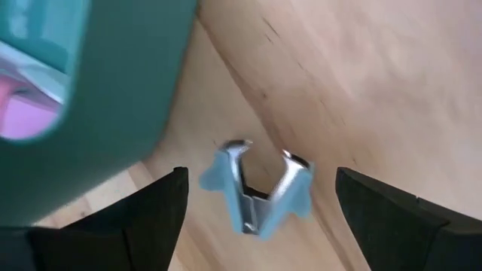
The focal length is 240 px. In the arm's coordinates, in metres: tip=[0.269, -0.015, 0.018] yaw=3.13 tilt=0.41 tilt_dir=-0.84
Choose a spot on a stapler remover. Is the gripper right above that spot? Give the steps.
Stapler remover: at (256, 197)
Spot straight below the gripper: (276, 169)
Gap right in the image ≈ -0.007 m
Gap up in the image ≈ -0.012 m
Image right, in the arm's axes = (cos(yaw), sin(yaw)) = (cos(3.13), sin(3.13)) = (-1.000, 0.012)
Image up, in the arm's axes = (-sin(yaw), cos(yaw)) = (-0.012, -1.000)
Move = gap right · image right + gap up · image up = -0.007 · (-1.000, 0.012) + (-0.012) · (-0.012, -1.000) = (0.007, 0.012) m
New position = tip + move = (0.269, -0.015) + (0.007, 0.012) = (0.276, -0.003) m
Length of the move = √(0.007² + 0.012²) = 0.014 m
Lined up (within 0.02 m)? 0.014 < 0.02, so yes
